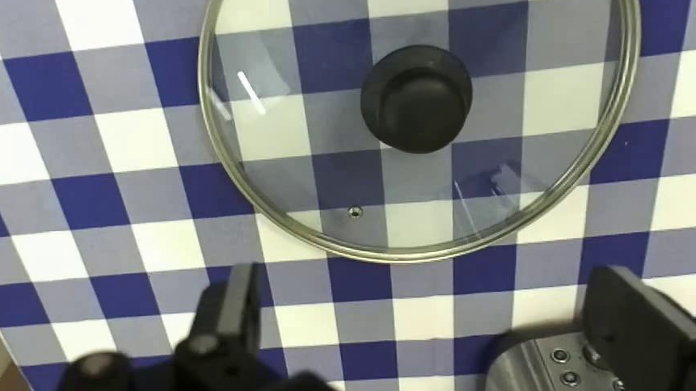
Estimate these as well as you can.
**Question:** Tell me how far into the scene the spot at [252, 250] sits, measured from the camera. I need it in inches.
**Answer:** Approximately 16.3 in.

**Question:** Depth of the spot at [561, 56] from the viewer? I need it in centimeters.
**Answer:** I'd estimate 35.3 cm.

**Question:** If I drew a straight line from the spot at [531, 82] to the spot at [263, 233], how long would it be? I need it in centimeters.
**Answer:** My estimate is 19.6 cm.

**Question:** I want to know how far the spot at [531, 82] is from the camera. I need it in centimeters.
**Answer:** 36.0 cm.

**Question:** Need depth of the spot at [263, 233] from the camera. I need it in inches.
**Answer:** 16.0 in or so.

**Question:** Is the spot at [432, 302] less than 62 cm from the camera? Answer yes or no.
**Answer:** yes

